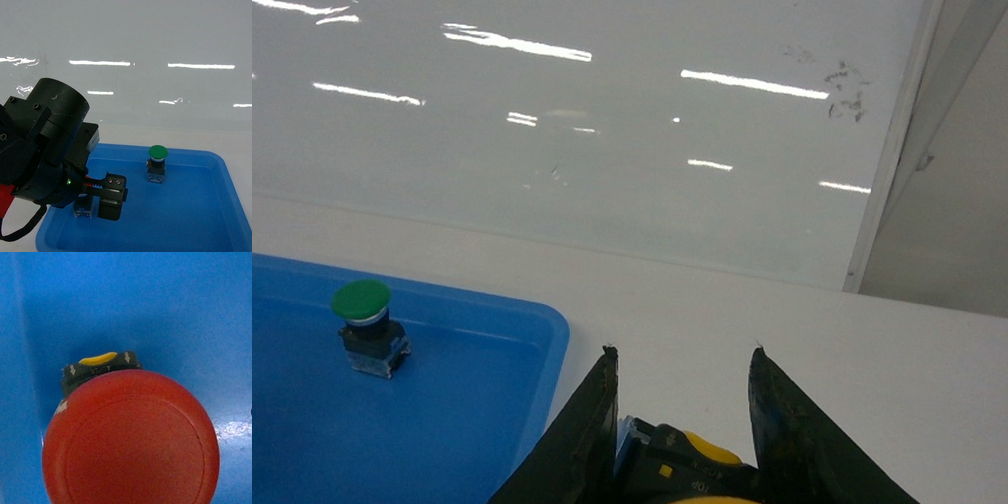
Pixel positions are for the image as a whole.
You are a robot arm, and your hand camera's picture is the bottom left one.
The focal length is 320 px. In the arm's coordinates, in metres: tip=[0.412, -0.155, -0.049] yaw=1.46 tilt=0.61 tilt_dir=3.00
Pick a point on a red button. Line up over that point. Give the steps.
Red button: pixel (130, 443)
Going straight down, the gripper lands at: (127, 405)
Error right in the image ≈ -0.002 m
Error up in the image ≈ -0.005 m
Image right, in the arm's axes = (cos(yaw), sin(yaw)) = (cos(1.46), sin(1.46)) = (0.111, 0.994)
Image up, in the arm's axes = (-sin(yaw), cos(yaw)) = (-0.994, 0.111)
Move = error right × image right + error up × image up = -0.002 × (0.111, 0.994) + (-0.005) × (-0.994, 0.111) = (0.005, -0.003) m
Goal = tip + move = (0.412, -0.155) + (0.005, -0.003) = (0.417, -0.158) m
Distance to move = √(0.005² + (-0.003)²) = 0.006 m
Lined up before the move (within 0.02 m)? 0.006 < 0.02, so yes
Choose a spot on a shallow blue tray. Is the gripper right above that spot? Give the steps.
Shallow blue tray: pixel (154, 254)
Going straight down, the gripper lands at: (127, 405)
Error right in the image ≈ 0.017 m
Error up in the image ≈ 0.061 m
Image right, in the arm's axes = (cos(yaw), sin(yaw)) = (cos(1.46), sin(1.46)) = (0.111, 0.994)
Image up, in the arm's axes = (-sin(yaw), cos(yaw)) = (-0.994, 0.111)
Move = error right × image right + error up × image up = 0.017 × (0.111, 0.994) + 0.061 × (-0.994, 0.111) = (-0.059, 0.024) m
Goal = tip + move = (0.412, -0.155) + (-0.059, 0.024) = (0.353, -0.131) m
Distance to move = √((-0.059)² + 0.024²) = 0.064 m
Lined up (within 0.02 m)? 0.064 ≥ 0.02, so no
